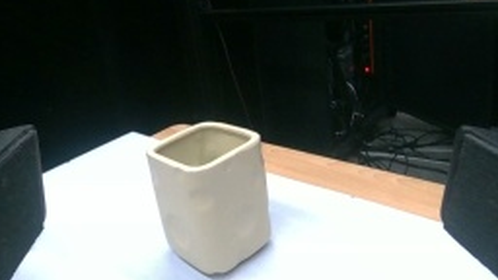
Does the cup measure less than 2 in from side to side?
No.
